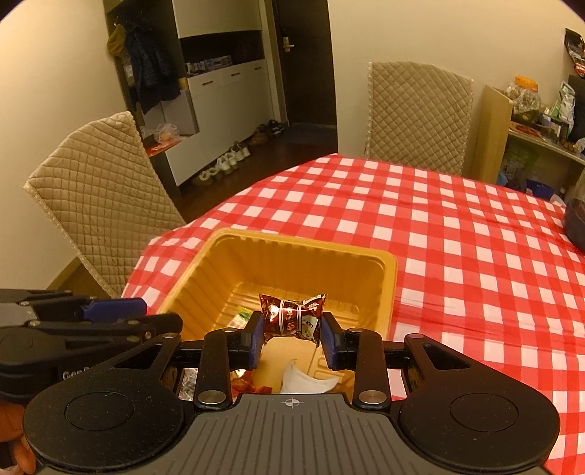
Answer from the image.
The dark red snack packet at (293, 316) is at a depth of 14 centimeters.
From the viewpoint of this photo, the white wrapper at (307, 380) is 24 centimeters away.
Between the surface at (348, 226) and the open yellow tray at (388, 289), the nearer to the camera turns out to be the open yellow tray at (388, 289).
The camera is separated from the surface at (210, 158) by 226 centimeters.
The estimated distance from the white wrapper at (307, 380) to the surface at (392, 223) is 27 centimeters.
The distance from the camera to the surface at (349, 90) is 117 centimeters.
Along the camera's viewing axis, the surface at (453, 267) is 33 centimeters out.
